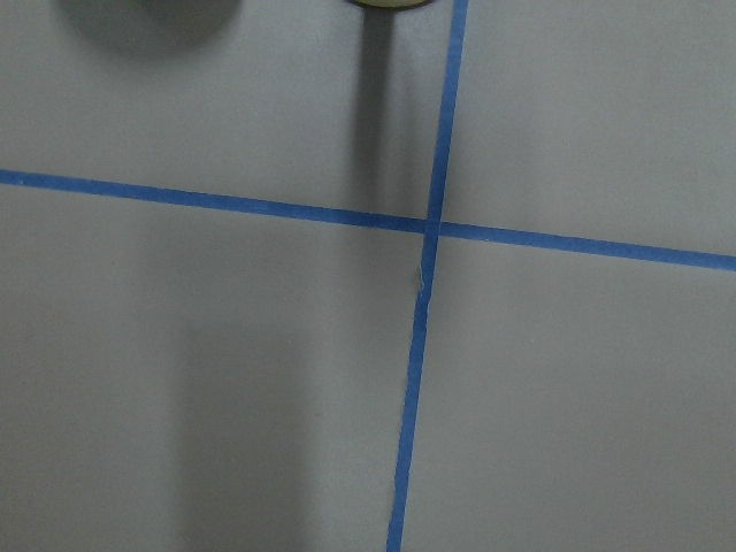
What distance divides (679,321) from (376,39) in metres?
0.289

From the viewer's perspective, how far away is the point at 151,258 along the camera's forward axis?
37.0 centimetres

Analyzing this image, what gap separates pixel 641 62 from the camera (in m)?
0.371

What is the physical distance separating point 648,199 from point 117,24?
390mm

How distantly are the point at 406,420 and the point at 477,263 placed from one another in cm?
12.0

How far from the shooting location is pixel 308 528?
14.65 inches

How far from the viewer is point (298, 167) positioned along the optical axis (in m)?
0.371

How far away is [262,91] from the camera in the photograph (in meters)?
0.370

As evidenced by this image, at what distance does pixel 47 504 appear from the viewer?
371 mm

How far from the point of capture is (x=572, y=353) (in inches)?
14.65

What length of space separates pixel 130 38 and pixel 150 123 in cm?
6.1

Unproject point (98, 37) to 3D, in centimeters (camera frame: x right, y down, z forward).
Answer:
(-18.9, -16.5, 36.9)

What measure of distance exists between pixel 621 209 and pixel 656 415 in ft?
0.481

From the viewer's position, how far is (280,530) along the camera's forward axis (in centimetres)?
37.2

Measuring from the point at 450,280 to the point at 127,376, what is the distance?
0.235 metres

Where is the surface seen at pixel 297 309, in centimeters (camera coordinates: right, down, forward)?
(-5.0, 2.5, 37.1)

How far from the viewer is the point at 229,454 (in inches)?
14.62

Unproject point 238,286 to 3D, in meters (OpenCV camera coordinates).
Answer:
(-0.091, 0.009, 0.371)
